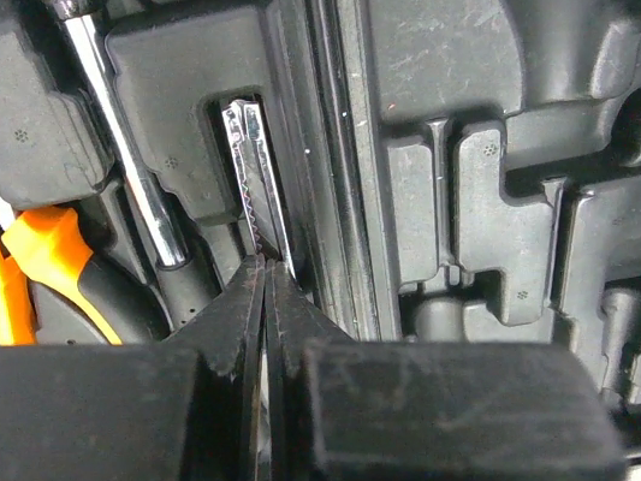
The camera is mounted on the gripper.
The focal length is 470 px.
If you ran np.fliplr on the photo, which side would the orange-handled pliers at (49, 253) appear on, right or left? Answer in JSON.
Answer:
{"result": "right"}
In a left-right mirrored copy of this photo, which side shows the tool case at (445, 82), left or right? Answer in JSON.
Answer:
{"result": "left"}
